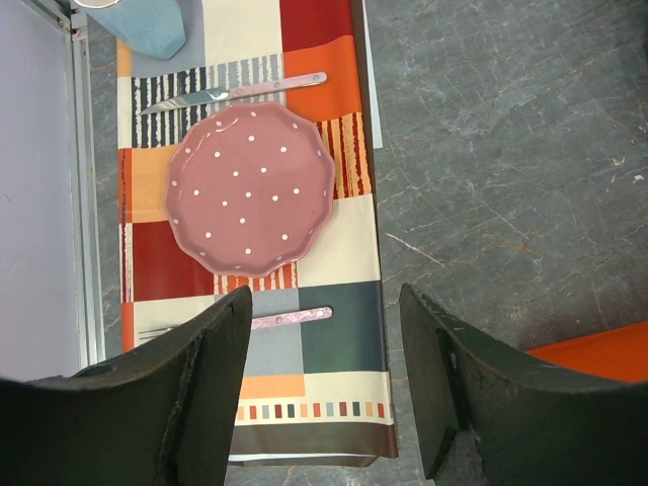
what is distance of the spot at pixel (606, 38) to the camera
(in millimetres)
411 mm

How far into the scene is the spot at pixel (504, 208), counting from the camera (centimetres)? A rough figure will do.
41 cm

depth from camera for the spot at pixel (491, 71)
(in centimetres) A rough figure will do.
43 cm

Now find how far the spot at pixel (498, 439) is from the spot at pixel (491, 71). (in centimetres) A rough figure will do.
45 cm

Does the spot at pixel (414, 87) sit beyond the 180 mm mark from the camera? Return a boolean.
true

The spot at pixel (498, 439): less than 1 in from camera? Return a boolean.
false

